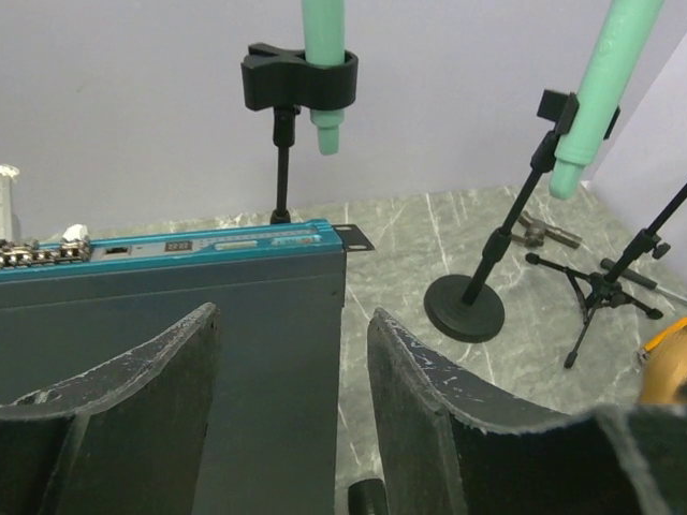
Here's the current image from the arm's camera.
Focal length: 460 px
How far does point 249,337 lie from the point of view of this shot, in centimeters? Depth: 28.8 cm.
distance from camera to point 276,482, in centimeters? Its depth is about 35.2 cm.
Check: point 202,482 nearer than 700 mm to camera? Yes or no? yes
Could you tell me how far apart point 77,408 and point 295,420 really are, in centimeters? It comes to 28.2 cm.
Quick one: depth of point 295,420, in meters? 0.330 m or so.
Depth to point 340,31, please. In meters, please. Estimated at 0.370 m.
